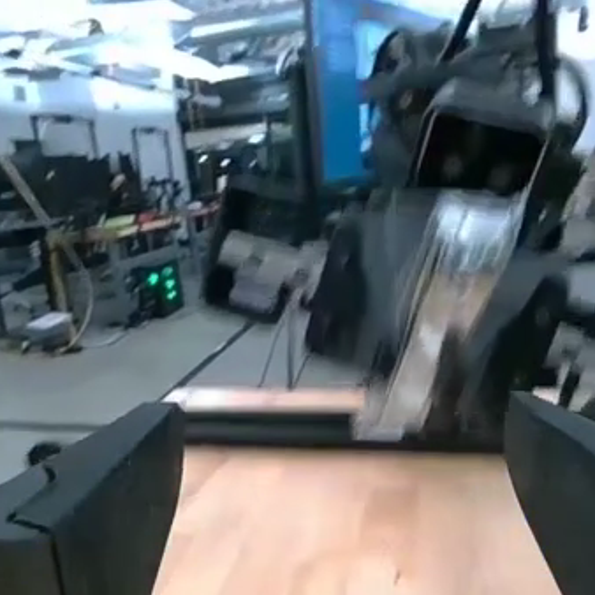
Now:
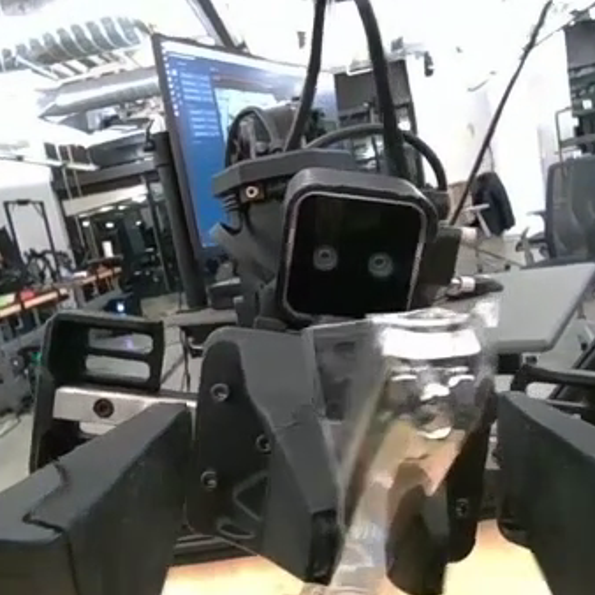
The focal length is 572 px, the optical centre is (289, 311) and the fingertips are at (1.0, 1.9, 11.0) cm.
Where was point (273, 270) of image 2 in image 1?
[408, 171]
